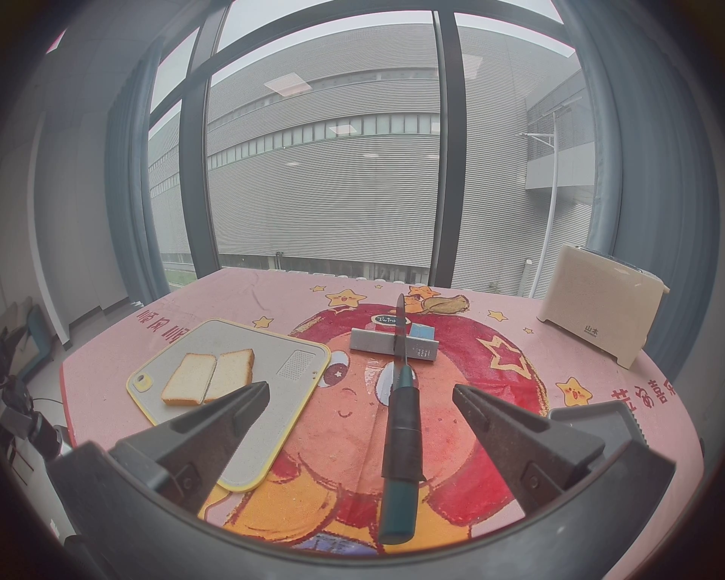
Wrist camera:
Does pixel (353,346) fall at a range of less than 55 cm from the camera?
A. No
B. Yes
B
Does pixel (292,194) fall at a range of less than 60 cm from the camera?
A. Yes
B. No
B
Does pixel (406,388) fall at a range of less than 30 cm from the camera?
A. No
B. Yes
B
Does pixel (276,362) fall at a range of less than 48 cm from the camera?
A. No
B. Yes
B
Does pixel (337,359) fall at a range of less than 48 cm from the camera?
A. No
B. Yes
B
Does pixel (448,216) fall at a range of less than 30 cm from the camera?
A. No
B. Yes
A
